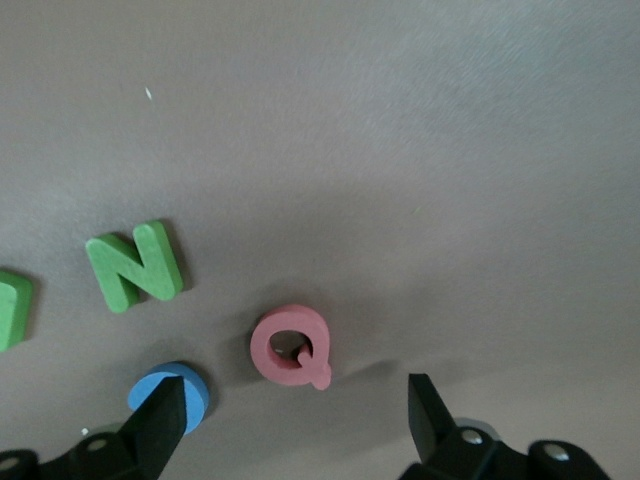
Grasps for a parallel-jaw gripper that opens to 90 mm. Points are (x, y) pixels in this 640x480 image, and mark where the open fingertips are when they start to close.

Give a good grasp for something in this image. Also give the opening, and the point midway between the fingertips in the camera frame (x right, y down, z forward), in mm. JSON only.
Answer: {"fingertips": [[228, 330], [362, 361]], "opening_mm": 57, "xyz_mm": [-11, 43, 160]}

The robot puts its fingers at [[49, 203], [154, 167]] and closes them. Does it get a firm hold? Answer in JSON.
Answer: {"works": false, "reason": "misses"}

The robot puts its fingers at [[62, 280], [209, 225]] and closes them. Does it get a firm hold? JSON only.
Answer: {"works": true}

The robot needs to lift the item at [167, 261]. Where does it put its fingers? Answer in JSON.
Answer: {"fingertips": [[79, 283], [199, 248]]}

